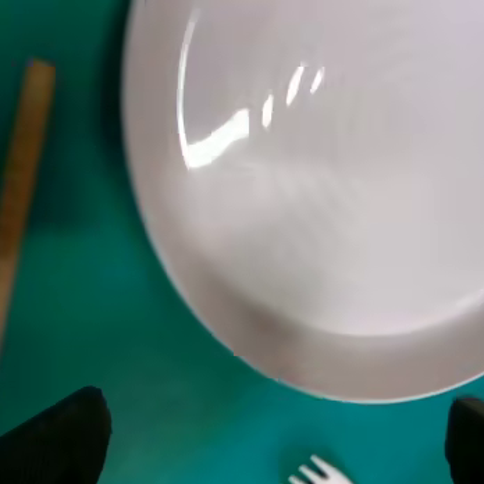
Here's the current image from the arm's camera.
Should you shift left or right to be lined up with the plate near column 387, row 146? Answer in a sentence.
Relative to my fingers, the plate near column 387, row 146 is on my right.
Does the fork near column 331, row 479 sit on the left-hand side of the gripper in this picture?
no
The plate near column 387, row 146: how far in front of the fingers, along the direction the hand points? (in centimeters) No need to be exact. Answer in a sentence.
Ignoring sideways offset, the plate near column 387, row 146 is ahead of the fingertips along the gripper's pointing direction by 8 cm.
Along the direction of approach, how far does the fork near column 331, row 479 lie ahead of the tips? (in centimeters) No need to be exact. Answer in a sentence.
Along where the gripper points, the separation between its tips and the fork near column 331, row 479 is 5 cm.
